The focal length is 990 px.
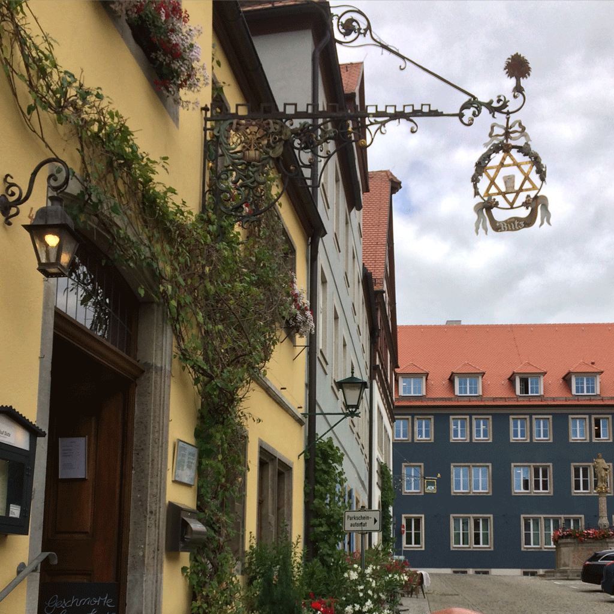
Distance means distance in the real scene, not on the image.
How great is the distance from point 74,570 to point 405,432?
1997 inches

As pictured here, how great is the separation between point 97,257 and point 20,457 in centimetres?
198

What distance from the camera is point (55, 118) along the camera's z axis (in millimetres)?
5004

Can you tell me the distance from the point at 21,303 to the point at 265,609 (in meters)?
4.31

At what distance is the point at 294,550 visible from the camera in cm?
1148

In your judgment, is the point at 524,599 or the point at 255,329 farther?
the point at 524,599

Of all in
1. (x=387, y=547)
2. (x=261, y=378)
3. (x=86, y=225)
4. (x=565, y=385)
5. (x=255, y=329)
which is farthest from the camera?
(x=565, y=385)

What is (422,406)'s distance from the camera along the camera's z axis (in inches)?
2219

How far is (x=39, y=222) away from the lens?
4.26 meters

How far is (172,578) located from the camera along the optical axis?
6.73 metres

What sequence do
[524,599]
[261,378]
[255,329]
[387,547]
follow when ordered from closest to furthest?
1. [255,329]
2. [261,378]
3. [387,547]
4. [524,599]

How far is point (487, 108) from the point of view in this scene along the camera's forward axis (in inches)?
288

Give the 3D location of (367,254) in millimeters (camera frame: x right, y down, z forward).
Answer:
(2014, -1754, 32938)

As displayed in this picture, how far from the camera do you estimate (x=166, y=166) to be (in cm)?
686

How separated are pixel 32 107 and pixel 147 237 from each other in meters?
1.71

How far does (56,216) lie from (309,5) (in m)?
11.4

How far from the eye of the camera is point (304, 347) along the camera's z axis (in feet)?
41.9

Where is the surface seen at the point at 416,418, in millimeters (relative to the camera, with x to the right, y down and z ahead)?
(6264, 6401, 56406)

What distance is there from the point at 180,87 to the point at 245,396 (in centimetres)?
300

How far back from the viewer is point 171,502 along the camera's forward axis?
6.56 meters

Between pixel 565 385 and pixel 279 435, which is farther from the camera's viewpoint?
pixel 565 385

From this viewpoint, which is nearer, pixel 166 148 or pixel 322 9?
pixel 166 148

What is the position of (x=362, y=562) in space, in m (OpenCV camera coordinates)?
(0.78, 3.58, 13.78)
